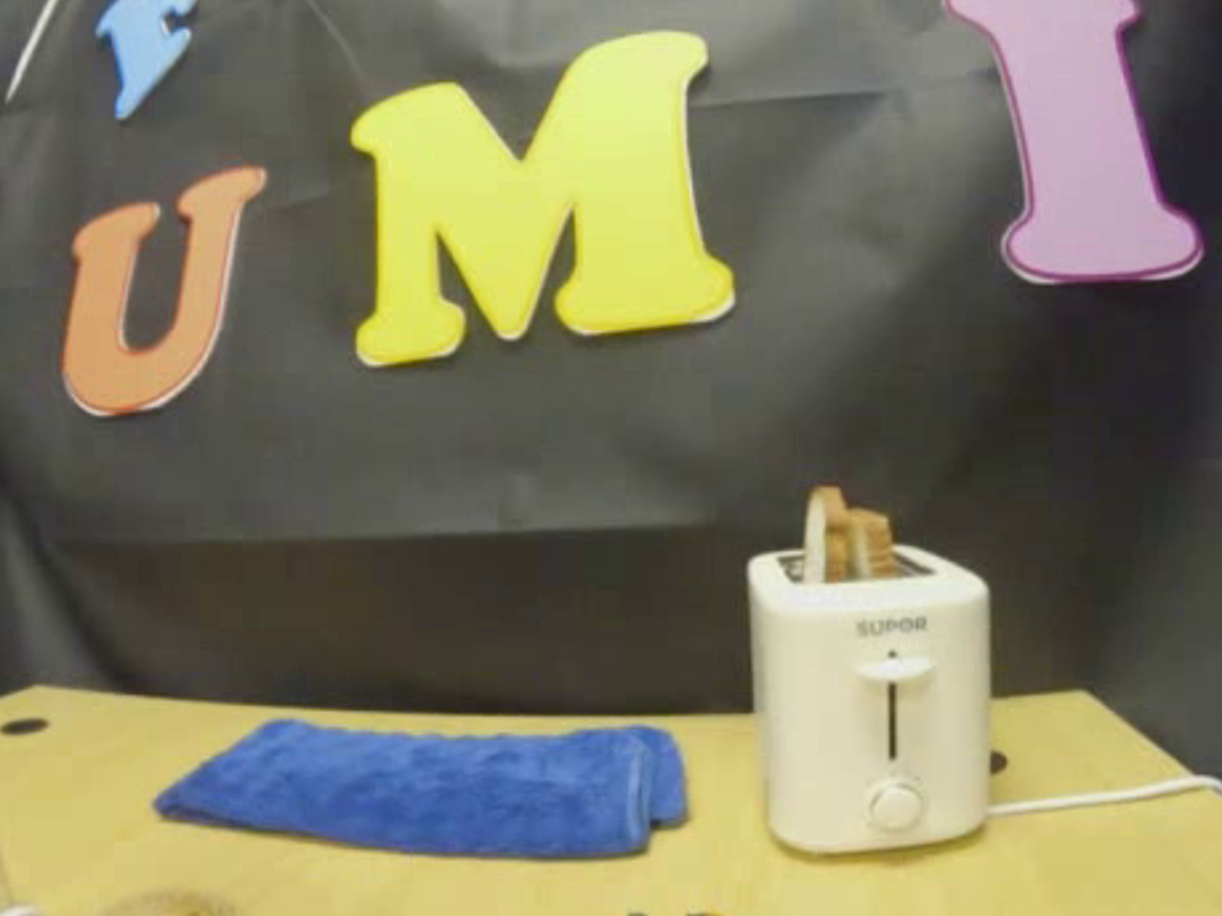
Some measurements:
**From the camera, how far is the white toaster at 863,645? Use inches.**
16.3

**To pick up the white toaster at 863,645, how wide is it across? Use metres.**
0.125

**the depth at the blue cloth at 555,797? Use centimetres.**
51.0

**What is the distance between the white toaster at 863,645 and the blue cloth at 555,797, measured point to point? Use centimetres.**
23.1

